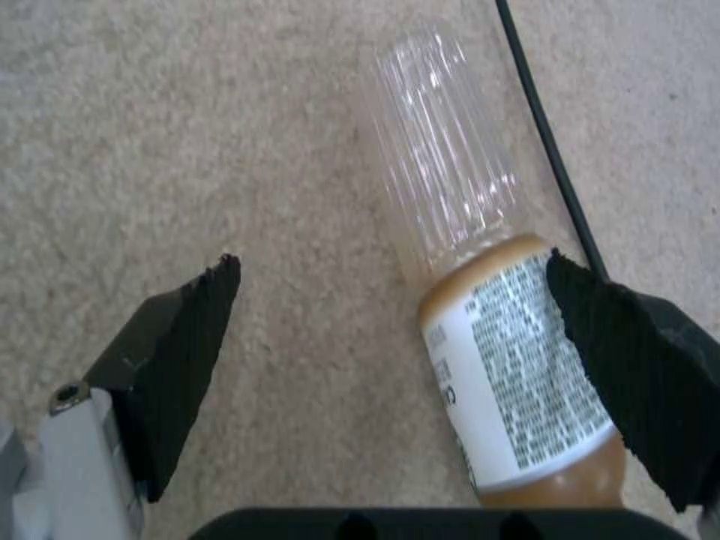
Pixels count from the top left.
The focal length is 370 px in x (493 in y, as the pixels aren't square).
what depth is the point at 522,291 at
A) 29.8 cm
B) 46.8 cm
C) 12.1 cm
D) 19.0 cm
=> C)
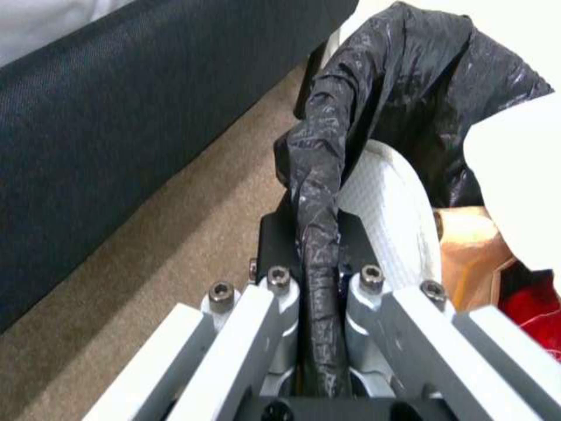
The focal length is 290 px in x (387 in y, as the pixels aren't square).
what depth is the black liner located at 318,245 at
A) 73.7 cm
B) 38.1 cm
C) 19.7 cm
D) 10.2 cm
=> D)
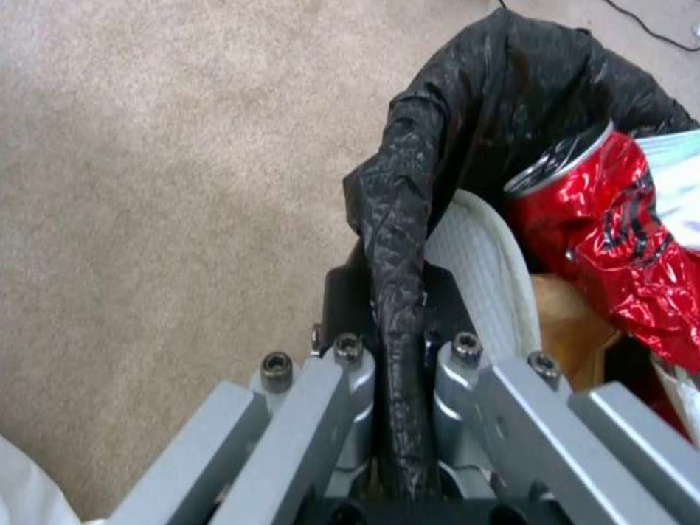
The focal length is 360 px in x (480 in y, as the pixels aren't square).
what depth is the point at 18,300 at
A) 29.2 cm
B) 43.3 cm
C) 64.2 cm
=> B)
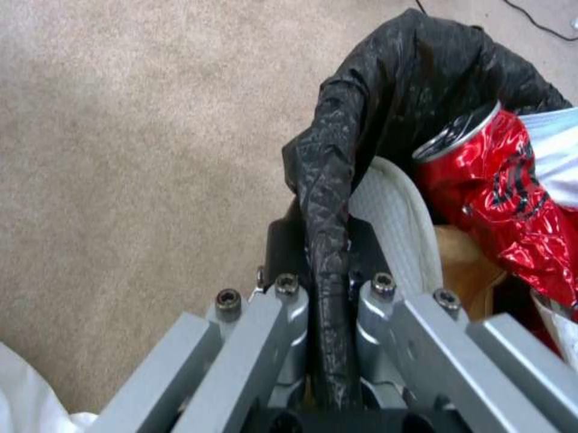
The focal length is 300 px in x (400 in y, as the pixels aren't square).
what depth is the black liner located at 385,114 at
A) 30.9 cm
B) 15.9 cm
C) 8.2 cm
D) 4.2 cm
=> B)
